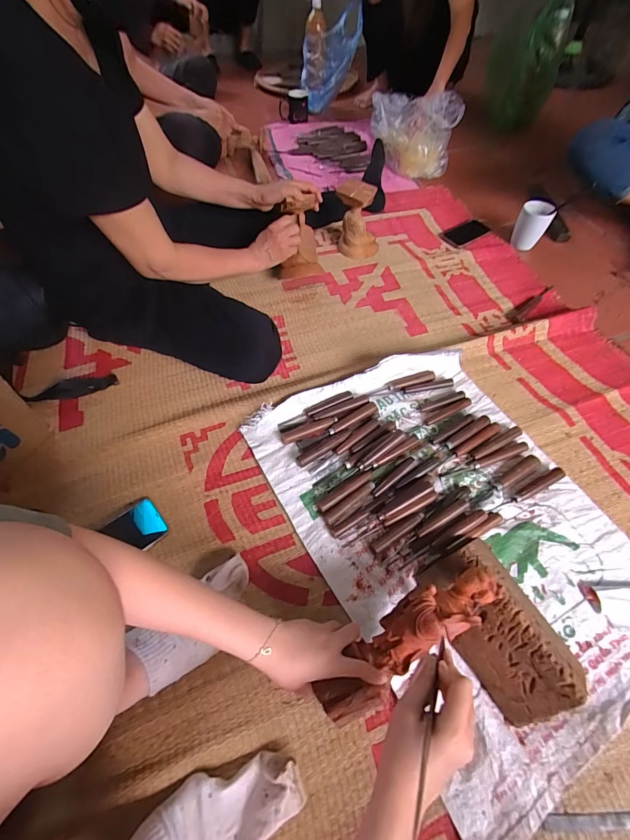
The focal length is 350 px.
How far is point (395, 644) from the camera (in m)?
0.411
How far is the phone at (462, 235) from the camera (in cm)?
106.9
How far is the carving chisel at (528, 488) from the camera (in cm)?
61.2
